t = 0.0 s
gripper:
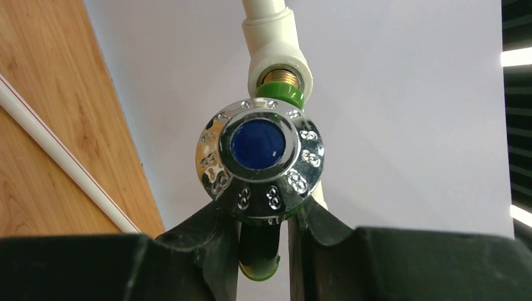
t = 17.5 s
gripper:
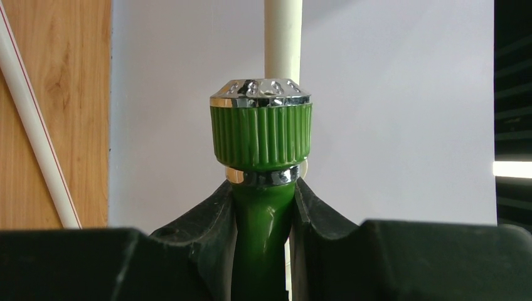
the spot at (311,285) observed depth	6.4 cm.
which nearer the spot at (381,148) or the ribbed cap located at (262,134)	The ribbed cap located at (262,134).
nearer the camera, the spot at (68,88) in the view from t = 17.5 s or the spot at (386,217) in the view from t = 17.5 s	The spot at (68,88) in the view from t = 17.5 s.
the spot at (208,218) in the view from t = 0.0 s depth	8.7 cm.
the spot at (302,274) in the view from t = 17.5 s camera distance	7.4 cm.
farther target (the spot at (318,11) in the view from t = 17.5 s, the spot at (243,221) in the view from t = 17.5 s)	The spot at (318,11) in the view from t = 17.5 s.
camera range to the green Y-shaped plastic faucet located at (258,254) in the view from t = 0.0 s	11.6 cm.
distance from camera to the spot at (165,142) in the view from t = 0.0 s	69.9 cm.
